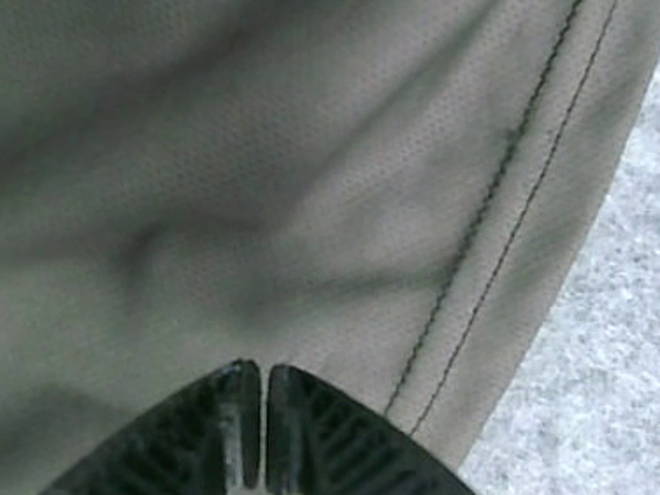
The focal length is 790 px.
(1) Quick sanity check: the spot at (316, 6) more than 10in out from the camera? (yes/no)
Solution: No.
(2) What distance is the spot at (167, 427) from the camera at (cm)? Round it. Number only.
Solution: 11
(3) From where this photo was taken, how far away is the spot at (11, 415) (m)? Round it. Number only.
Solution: 0.15
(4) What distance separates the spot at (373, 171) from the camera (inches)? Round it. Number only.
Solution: 6
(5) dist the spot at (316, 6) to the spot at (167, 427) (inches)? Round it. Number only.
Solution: 3
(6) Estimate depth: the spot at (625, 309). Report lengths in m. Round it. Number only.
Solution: 0.15
